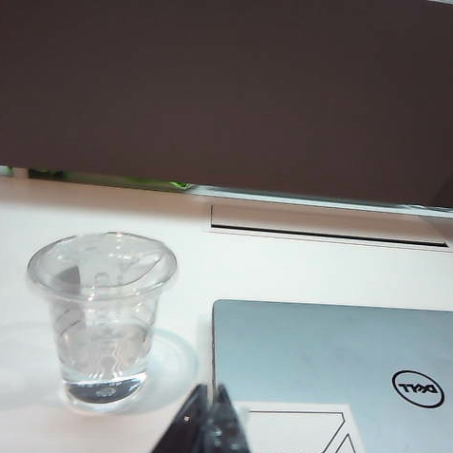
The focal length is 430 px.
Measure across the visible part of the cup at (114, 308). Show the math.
Real span ≈ 12.0 cm
Endpoints: (91, 235), (140, 387)
Span in pixels = sqrt((140 - 91)^2 + (387 - 235)^2) = 160 px
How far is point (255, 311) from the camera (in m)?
0.412
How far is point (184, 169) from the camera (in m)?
0.724
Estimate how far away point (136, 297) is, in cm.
27.3
